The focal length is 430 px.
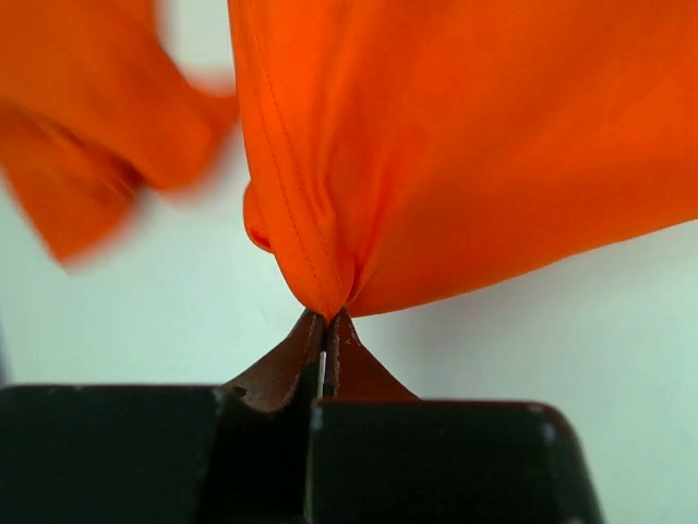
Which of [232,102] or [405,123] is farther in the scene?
[232,102]

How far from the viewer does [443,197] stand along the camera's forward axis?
0.209 m

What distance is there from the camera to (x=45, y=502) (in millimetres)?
29

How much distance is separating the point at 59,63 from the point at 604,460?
401 millimetres

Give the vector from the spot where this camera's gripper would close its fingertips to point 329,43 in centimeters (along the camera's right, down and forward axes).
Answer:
(-0.2, -11.8, 4.3)

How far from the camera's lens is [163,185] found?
0.254 metres

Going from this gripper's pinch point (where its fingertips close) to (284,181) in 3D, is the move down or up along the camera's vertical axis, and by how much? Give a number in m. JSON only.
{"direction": "up", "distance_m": 0.049}

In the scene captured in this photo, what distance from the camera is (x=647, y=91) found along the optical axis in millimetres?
222

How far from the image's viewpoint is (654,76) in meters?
0.222

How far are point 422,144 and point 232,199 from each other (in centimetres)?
12.8

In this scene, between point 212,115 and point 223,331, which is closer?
point 212,115

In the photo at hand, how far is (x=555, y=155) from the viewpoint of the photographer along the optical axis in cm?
21.7

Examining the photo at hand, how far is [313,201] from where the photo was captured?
16.8 centimetres

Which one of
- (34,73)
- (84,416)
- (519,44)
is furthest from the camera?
(34,73)

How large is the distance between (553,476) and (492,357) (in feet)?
0.815

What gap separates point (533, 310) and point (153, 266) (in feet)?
0.805

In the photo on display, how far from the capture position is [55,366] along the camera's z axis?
0.297 m

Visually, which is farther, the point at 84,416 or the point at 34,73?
the point at 34,73

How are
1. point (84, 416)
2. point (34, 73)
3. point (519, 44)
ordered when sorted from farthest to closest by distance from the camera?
point (34, 73)
point (519, 44)
point (84, 416)

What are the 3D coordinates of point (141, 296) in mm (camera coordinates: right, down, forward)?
(-139, 21, 286)

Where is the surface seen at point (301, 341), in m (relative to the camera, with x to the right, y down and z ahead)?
(-0.011, 0.019, 0.107)

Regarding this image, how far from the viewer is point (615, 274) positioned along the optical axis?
25.1 cm

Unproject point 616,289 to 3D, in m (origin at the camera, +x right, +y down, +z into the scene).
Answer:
(0.160, 0.015, 0.251)

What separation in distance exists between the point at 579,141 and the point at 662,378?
0.498 ft

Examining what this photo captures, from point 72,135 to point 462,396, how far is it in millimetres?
279

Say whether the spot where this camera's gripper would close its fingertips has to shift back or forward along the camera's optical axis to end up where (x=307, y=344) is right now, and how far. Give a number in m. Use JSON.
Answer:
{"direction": "back", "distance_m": 0.044}

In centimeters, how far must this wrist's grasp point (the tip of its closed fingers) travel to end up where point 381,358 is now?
13.1
